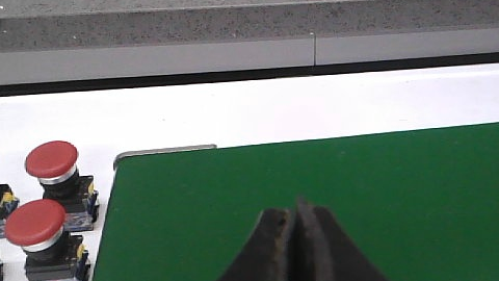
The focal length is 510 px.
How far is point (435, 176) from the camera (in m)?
0.38
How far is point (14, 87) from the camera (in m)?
0.58
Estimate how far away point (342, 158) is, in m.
0.39
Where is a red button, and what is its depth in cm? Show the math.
Pixel: (52, 159)
Edge pixels: (26, 159), (76, 159)
Apparent size = 76 - 26 = 50 px
True size ≈ 3.6 cm
Distance from the camera = focal length · true size / apparent size = 510 · 3.6 / 50 = 36.7 cm
